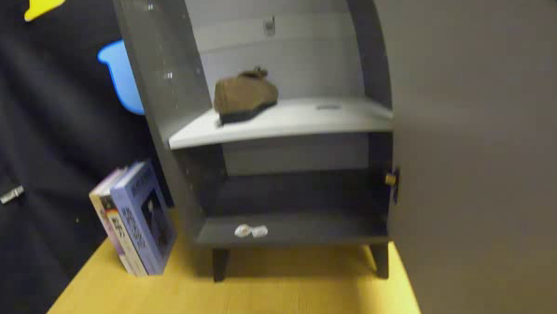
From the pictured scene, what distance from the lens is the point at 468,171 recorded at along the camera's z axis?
23.0 cm

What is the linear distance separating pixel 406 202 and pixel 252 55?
0.470 metres

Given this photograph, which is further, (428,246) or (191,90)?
(191,90)

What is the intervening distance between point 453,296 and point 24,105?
1.139 m

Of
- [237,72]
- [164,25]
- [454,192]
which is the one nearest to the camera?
[454,192]

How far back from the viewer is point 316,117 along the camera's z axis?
1.553 ft

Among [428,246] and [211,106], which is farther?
[211,106]

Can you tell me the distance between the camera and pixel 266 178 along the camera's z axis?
740mm

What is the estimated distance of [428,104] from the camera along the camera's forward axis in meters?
0.296

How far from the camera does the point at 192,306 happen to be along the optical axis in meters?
0.493

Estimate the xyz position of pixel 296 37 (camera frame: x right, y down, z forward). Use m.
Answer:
(0.047, -0.304, 0.626)

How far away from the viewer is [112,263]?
2.205 feet

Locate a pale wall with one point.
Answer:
(512, 171)

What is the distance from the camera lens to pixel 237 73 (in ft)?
2.188

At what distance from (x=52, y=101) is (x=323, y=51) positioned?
75.4 cm

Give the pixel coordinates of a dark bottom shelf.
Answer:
(298, 228)

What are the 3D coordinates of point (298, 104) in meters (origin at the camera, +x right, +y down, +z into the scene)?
(0.041, -0.123, 0.607)

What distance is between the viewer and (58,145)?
0.791 m

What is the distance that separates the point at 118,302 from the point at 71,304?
151 millimetres
